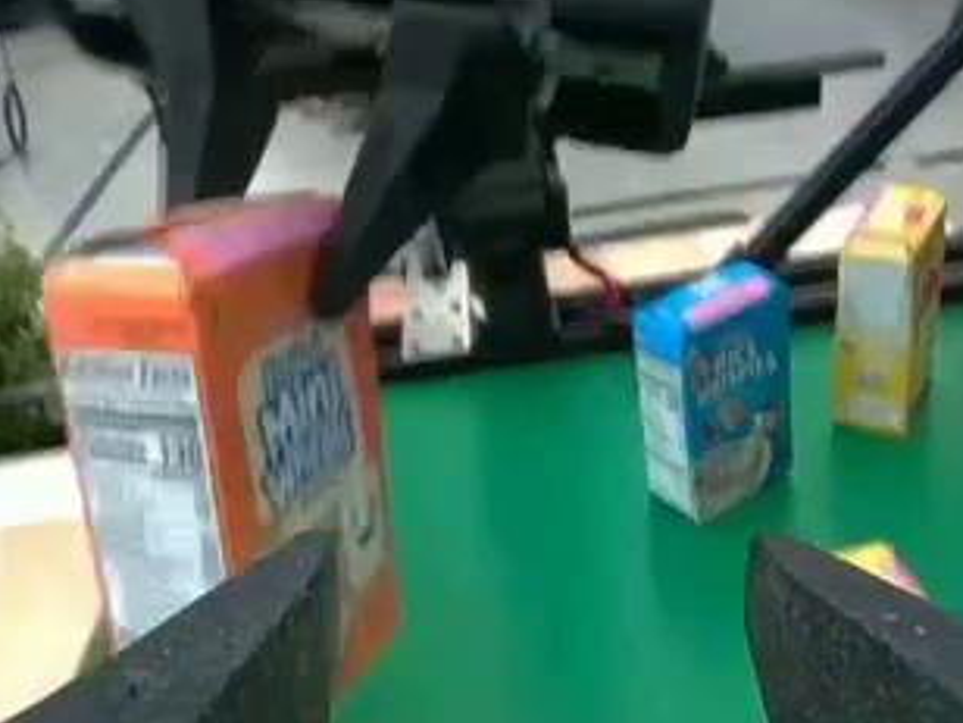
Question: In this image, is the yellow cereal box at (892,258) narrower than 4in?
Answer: Yep.

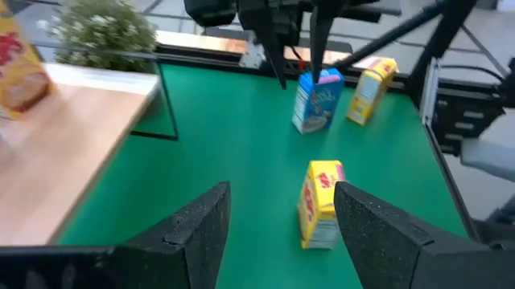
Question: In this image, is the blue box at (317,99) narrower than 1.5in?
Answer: Nope.

